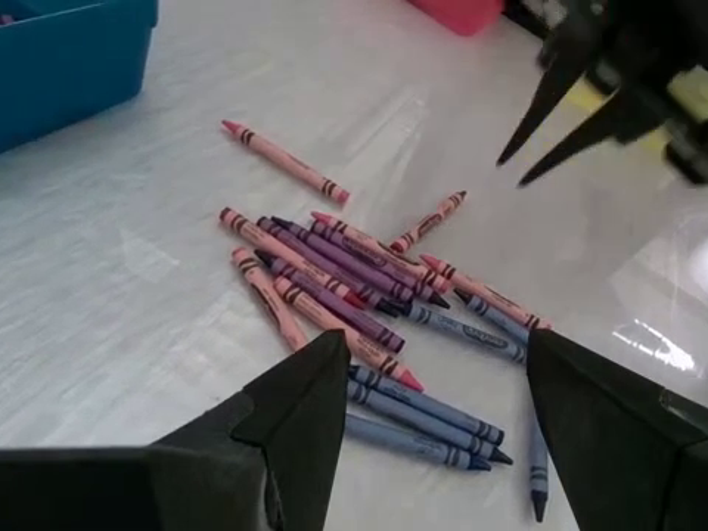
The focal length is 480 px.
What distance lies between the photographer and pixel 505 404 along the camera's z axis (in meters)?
0.25

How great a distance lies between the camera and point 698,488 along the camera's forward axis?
51mm

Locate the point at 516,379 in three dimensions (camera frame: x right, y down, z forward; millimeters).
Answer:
(94, 66, 266)

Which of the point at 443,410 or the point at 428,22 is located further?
the point at 428,22

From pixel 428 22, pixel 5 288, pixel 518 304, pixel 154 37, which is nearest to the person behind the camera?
pixel 5 288

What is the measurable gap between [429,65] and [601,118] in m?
0.25

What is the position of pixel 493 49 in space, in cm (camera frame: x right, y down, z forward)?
(17.0, -26.3, 57.0)

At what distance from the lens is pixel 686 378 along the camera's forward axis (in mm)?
312

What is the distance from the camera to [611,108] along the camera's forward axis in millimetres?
268

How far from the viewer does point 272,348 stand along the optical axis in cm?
23.3

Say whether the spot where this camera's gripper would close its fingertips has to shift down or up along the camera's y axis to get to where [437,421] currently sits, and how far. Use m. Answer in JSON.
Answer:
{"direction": "down", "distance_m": 0.054}

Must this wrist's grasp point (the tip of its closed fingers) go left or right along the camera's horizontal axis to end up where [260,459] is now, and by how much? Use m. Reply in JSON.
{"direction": "left", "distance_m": 0.030}

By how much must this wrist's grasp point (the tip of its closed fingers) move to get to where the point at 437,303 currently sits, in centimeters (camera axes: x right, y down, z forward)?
(3.0, 0.1, 16.7)

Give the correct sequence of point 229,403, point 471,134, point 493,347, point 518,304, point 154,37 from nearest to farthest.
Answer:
point 229,403 < point 493,347 < point 518,304 < point 154,37 < point 471,134

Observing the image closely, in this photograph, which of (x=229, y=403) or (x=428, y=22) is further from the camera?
(x=428, y=22)

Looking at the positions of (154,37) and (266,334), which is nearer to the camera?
(266,334)

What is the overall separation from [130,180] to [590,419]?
256 millimetres

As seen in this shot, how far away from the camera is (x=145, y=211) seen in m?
0.26

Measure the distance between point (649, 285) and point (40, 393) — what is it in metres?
0.40

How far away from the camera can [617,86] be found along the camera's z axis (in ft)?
0.90

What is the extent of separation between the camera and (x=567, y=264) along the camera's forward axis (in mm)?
347

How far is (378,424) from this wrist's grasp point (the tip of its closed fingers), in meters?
0.12

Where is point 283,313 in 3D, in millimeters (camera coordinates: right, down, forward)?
(-34, 24, 239)

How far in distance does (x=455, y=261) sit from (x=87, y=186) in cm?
21.2

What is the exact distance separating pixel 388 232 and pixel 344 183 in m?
0.05

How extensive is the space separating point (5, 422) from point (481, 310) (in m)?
0.23

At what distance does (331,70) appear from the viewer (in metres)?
0.41
